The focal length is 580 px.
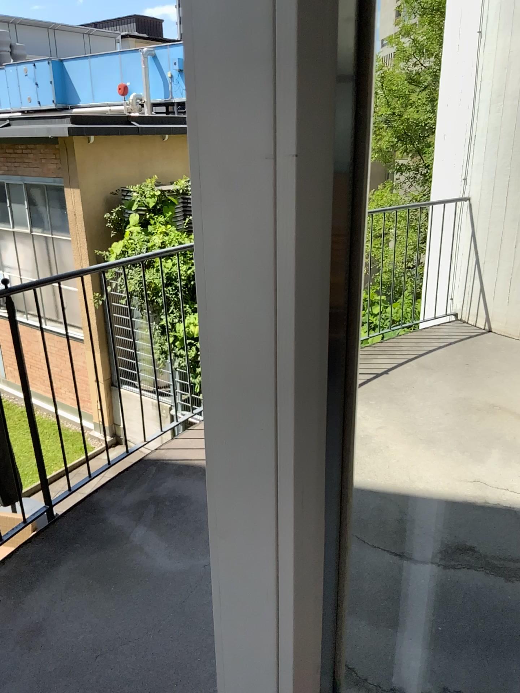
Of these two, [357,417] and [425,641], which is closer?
[357,417]

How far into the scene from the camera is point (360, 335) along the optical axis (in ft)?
4.42

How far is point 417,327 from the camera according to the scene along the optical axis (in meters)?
1.26

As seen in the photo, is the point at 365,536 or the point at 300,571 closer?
the point at 300,571

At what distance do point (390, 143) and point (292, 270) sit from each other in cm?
99

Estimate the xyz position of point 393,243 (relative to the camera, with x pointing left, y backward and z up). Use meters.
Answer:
(-0.29, -1.27, 0.21)

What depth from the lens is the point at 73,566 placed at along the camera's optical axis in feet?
7.23

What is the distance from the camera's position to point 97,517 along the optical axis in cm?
249

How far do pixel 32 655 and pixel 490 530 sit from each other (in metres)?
1.75

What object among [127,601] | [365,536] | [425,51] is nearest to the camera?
[425,51]

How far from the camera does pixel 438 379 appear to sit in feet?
4.01

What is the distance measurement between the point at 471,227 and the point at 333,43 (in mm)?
903

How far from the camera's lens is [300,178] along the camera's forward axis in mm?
325

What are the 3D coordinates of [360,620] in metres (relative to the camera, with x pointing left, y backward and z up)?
(-0.29, -1.65, -0.80)

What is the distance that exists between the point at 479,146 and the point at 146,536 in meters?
1.94

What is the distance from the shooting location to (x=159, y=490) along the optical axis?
2666mm

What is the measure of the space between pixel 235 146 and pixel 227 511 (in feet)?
0.86

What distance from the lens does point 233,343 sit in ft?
1.23

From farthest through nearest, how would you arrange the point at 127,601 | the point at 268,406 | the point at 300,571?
the point at 127,601, the point at 300,571, the point at 268,406

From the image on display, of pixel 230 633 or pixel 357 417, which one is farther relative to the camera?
pixel 357 417

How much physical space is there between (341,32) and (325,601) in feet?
1.23

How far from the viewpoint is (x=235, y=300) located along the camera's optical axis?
0.37 meters

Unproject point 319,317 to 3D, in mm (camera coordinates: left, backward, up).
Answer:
(-36, -346, 13)
